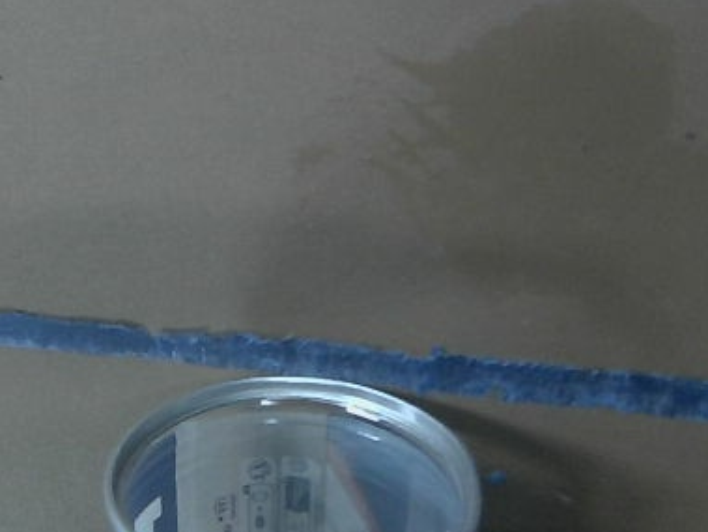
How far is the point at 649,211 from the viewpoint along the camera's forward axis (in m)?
0.19

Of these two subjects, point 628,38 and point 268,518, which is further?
point 268,518

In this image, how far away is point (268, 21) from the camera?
186mm

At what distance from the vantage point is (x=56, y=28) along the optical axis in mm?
192

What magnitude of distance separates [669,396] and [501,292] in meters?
0.04

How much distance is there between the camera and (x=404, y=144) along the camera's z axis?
7.52 inches

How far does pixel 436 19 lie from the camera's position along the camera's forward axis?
0.18 meters

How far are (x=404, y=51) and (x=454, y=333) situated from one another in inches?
2.57

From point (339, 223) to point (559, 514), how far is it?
87mm

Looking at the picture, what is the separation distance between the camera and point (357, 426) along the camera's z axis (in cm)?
20.6

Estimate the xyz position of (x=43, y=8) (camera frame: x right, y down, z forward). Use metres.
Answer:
(-0.071, -0.059, 0.191)

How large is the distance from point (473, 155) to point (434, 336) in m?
0.04

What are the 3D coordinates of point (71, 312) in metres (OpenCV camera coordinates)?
(-0.071, 0.012, 0.216)

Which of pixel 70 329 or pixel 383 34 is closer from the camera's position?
pixel 383 34

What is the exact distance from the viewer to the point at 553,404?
0.21 m

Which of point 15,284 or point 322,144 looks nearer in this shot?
point 322,144

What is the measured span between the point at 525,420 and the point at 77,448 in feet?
0.38

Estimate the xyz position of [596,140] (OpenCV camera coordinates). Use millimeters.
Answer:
(50, -26, 186)

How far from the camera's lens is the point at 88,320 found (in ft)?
0.71

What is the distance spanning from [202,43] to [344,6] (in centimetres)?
3.3

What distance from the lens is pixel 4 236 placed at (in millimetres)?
211
